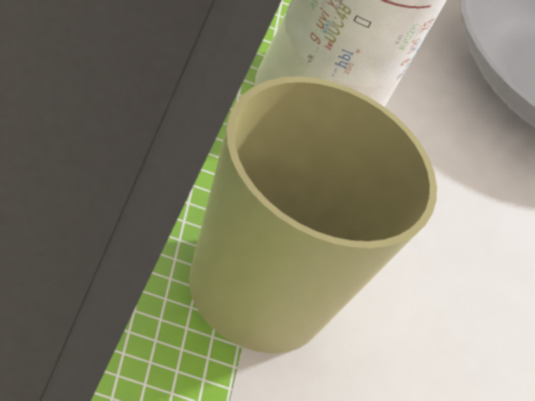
range to pixel (72, 68): 373 millimeters
closer to viewer pixel (495, 39) vs pixel (326, 159): Pixel (326, 159)
range the cup at pixel (322, 185) to pixel (243, 317): 67 millimeters
line length pixel (326, 159) to pixel (505, 314): 117 millimeters
the cup at pixel (322, 185) observed depth: 619 millimeters
real distance pixel (72, 68) to pixel (495, 39): 448 millimeters
distance camera to pixel (243, 317): 588 millimeters
range to pixel (399, 148): 593 millimeters
